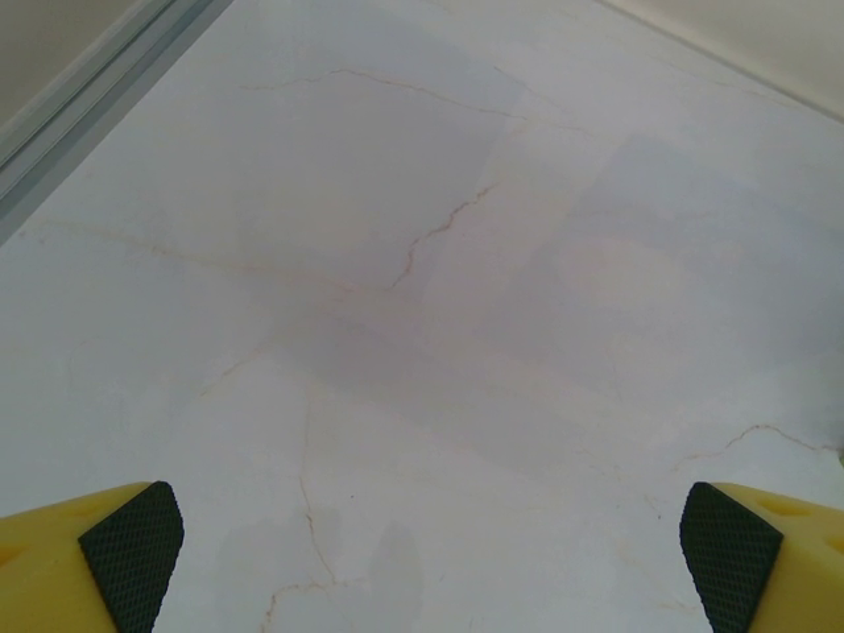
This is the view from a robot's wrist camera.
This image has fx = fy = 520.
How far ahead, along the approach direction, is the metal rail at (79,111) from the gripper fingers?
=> The metal rail at (79,111): 26.2 cm.
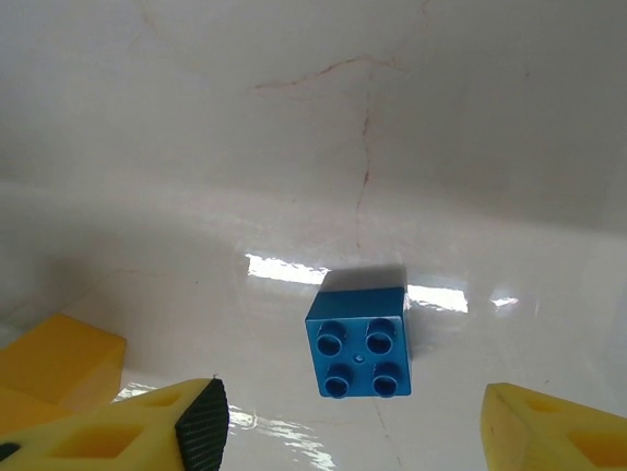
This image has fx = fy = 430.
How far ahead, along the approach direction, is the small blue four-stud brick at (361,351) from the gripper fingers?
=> The small blue four-stud brick at (361,351): 4.0 cm.
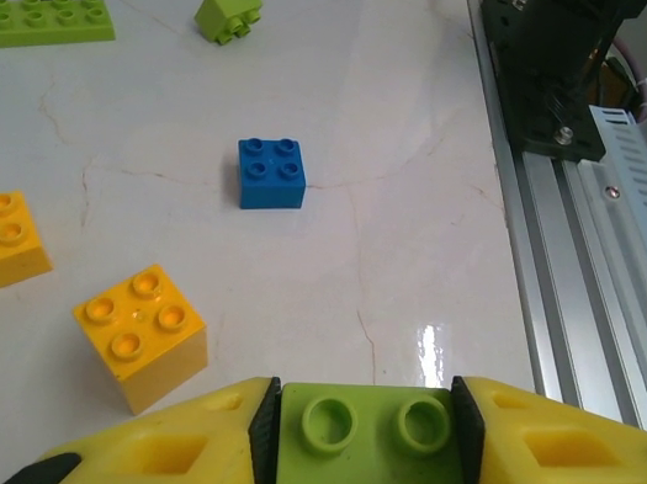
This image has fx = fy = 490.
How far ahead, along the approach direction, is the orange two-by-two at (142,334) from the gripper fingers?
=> The orange two-by-two at (142,334): 5.8 cm.
